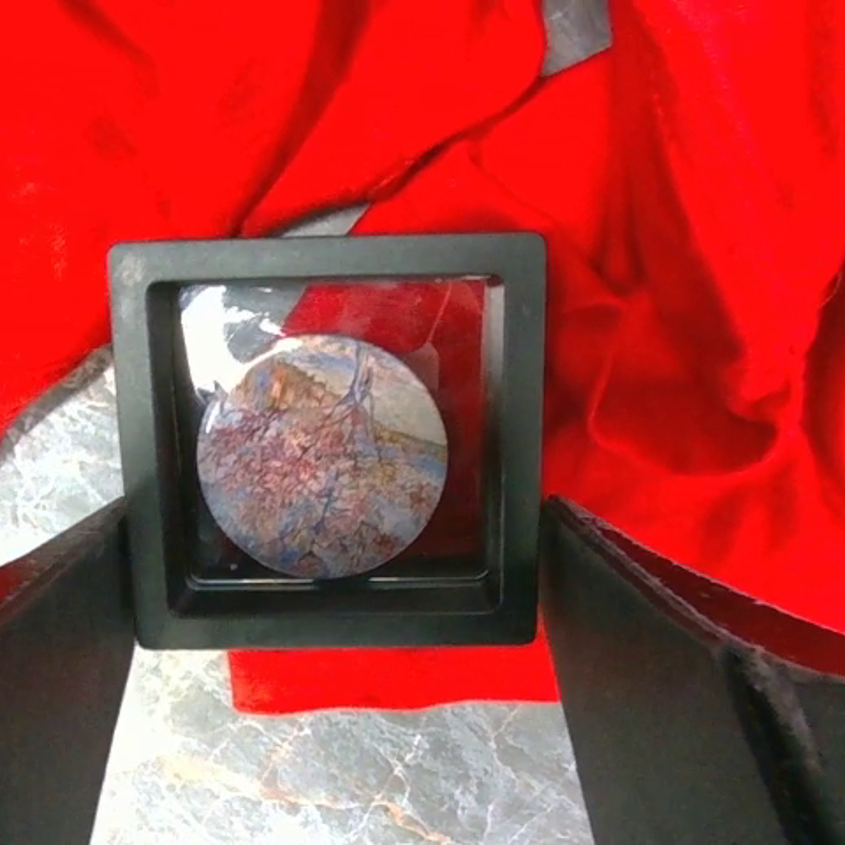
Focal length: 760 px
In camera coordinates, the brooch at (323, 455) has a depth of 13cm.
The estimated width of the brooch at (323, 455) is 4cm.
